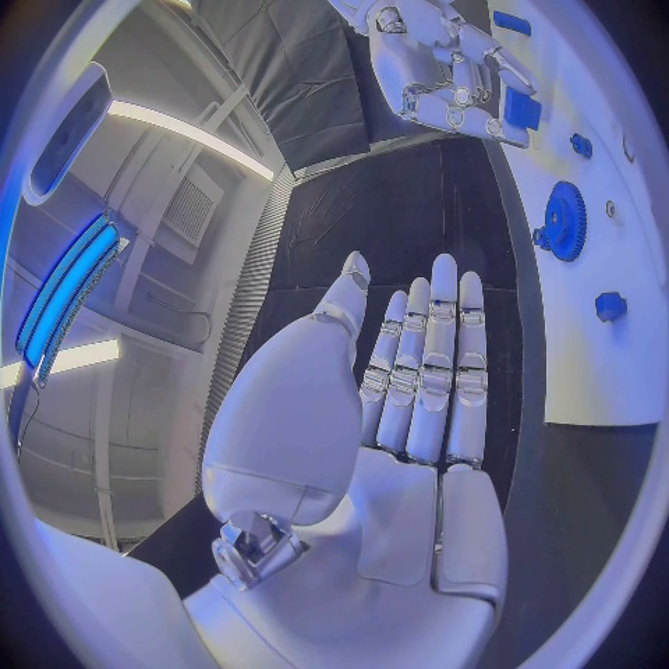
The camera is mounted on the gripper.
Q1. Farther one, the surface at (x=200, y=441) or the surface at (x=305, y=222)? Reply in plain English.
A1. The surface at (x=200, y=441) sits farther back.

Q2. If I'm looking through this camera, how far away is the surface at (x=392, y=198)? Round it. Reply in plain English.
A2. The surface at (x=392, y=198) sits about 86 centimeters away.

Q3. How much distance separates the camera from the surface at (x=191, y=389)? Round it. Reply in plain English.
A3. Around 155 centimeters.

